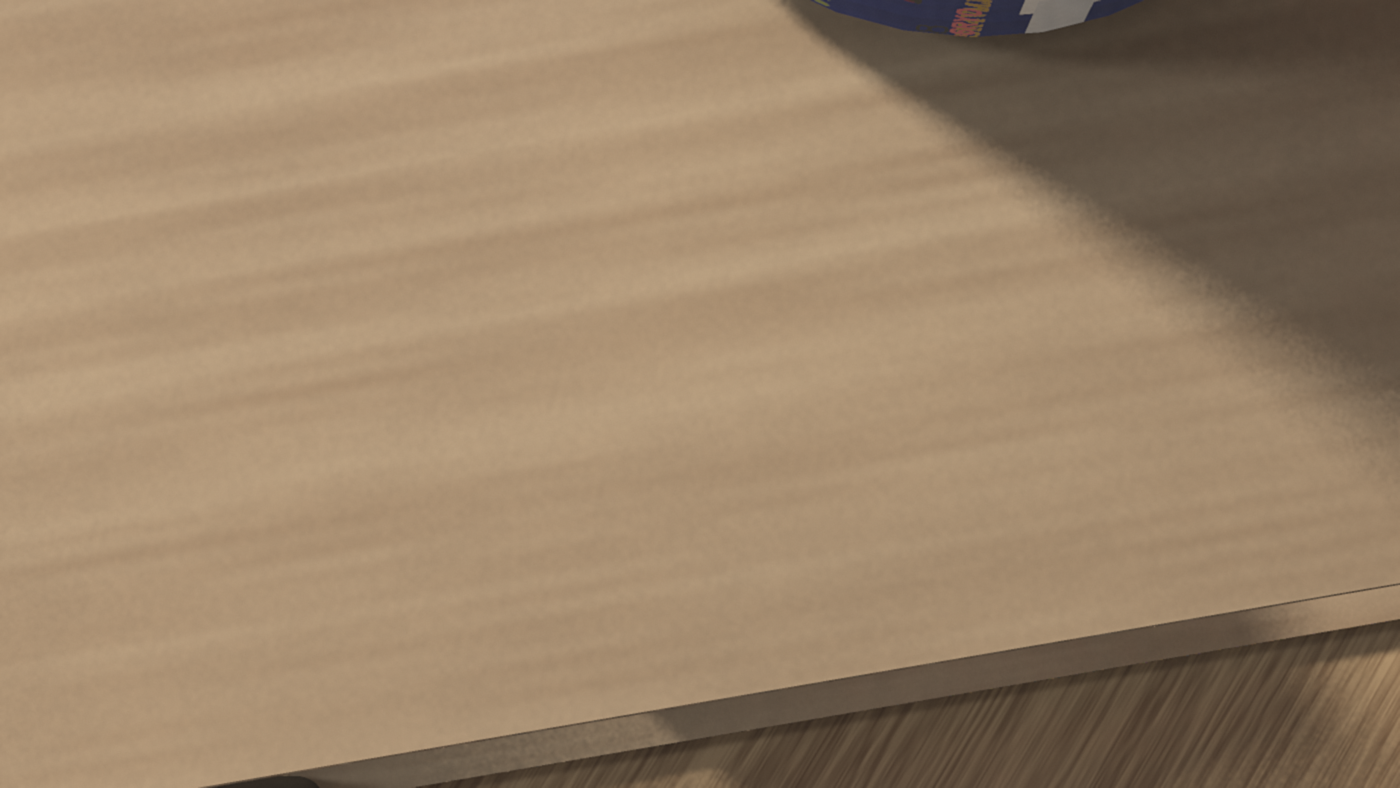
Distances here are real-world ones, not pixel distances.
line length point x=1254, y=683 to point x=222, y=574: 0.273 m
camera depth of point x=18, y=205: 0.202 m
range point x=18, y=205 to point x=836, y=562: 0.079 m
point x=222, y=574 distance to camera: 0.196 m
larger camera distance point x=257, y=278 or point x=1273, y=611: point x=1273, y=611
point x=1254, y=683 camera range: 0.425 m
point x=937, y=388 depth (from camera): 0.199 m
